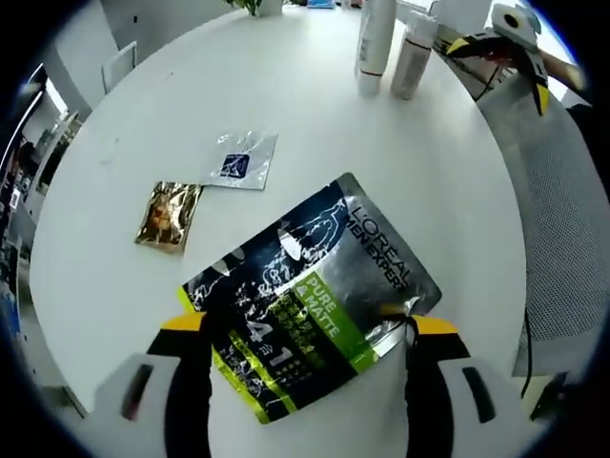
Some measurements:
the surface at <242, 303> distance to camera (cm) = 12.0
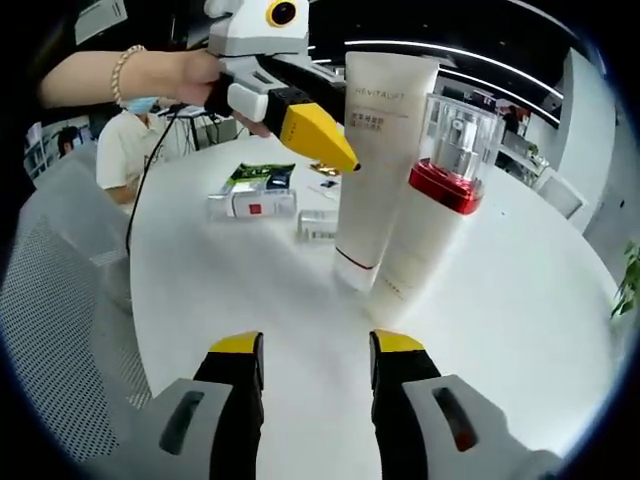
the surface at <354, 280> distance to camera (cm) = 18.5
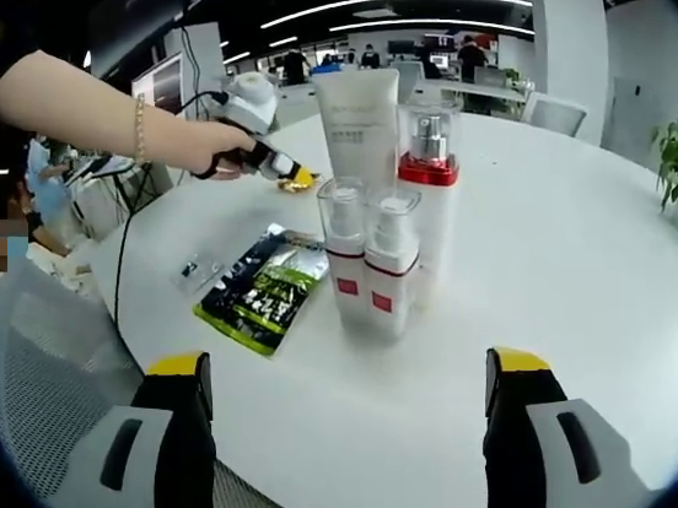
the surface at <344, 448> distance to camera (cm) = 14.1
